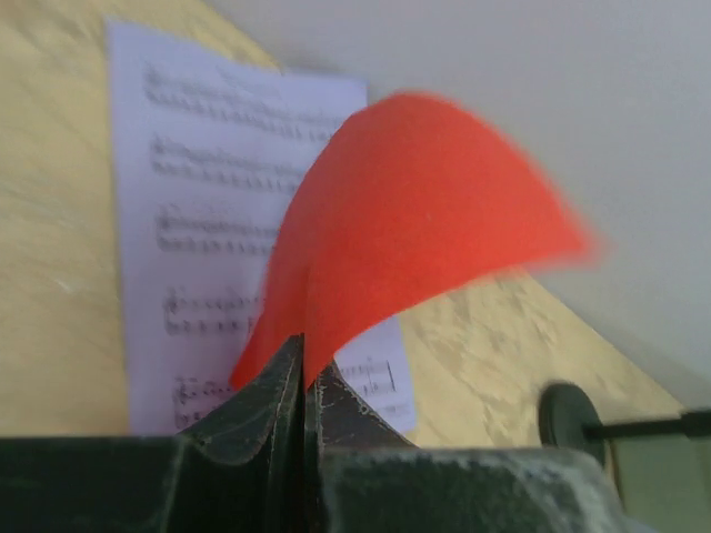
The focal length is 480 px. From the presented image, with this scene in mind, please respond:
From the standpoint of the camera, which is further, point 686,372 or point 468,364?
point 686,372

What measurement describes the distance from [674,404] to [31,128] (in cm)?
84.6

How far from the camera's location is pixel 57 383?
23.3 centimetres

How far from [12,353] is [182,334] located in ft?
0.286

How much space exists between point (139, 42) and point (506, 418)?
17.49 inches

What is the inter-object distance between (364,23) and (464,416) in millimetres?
338

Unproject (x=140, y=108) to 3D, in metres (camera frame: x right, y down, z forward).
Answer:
(-0.148, -0.109, 0.321)

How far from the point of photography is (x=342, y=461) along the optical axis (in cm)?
3.3

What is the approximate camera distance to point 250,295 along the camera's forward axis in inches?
12.79

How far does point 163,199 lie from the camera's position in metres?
0.309

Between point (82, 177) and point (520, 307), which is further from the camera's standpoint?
point (520, 307)

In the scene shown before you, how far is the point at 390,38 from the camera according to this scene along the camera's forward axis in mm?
387

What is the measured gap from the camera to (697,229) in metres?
0.488

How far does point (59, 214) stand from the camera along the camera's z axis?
0.263 meters

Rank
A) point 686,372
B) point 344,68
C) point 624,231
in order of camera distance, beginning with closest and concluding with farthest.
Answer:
point 344,68
point 624,231
point 686,372

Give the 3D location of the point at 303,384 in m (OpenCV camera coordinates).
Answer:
(-0.011, 0.026, 0.103)

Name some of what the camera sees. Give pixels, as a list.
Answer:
- red folder (410,222)

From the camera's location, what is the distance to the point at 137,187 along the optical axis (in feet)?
0.981
